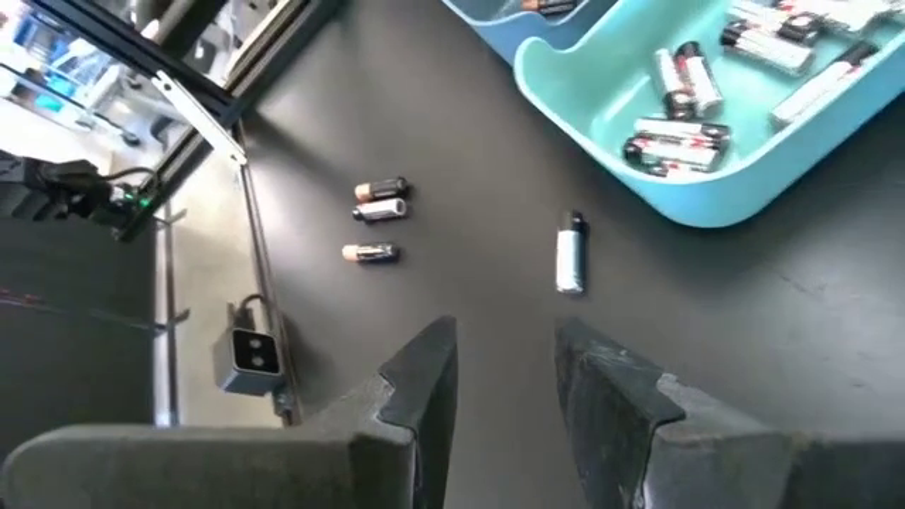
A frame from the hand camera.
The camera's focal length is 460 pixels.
1. Compute the distance along the gripper's forward axis from the finger tips to the teal bin seen at (x=586, y=84). Report lengths in inches.
8.2 in in the pointing direction.
2. L/R offset to the teal bin seen at (x=586, y=84) from the tips? Report lengths in inches.
About 2.7 in right, I think.
3. Determine if the end effector, advanced 2.8 in along its pointing direction, would still be short of the black-and-silver battery seen at (x=843, y=62). (yes/no)
Yes.
4. Which way, up or down in its own camera frame, should the end effector shift to point directly at the black-and-silver battery seen at (x=843, y=62)?
Up.
5. Does the end effector have to travel left to line up with the black-and-silver battery seen at (x=843, y=62)? (yes/no)
No.
